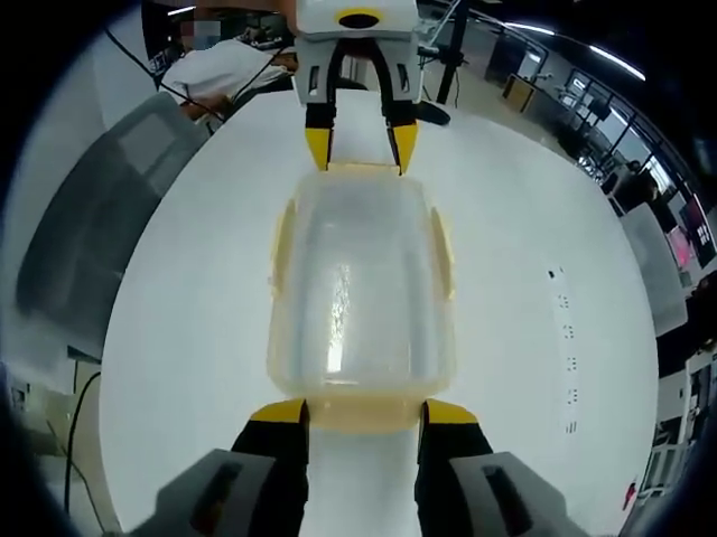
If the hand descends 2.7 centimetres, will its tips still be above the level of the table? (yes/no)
yes
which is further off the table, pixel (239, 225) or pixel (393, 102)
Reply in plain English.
It's pixel (393, 102).
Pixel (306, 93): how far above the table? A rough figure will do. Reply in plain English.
It's 14 centimetres up.
